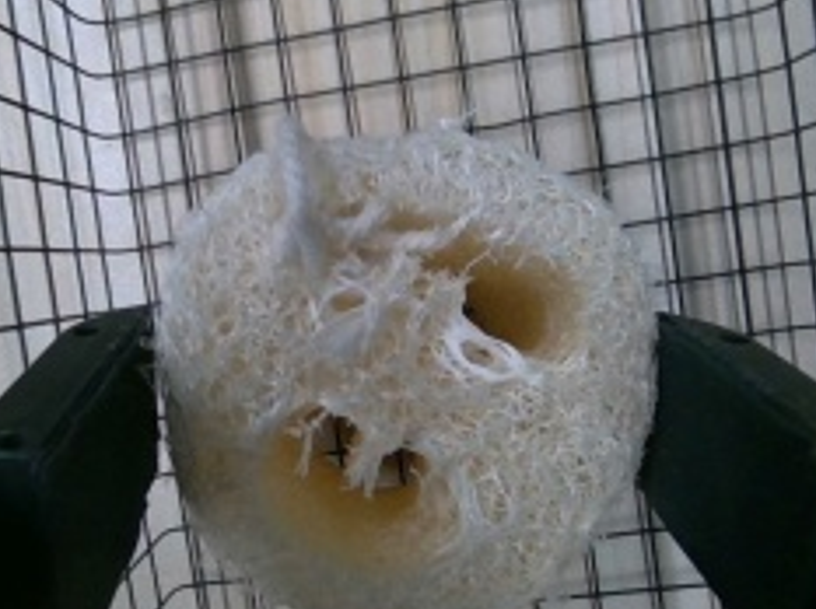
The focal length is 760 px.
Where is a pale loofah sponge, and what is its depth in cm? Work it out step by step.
Pixel: (408, 327)
Edges: (166, 378), (653, 378)
Apparent span = 653 - 166 = 487 px
True span ~ 5.0 cm
Distance = focal length * true span / apparent span = 760 * 5.0 / 487 = 7.8 cm
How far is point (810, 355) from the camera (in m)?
0.16
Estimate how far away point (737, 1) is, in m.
0.16
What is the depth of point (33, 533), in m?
0.07
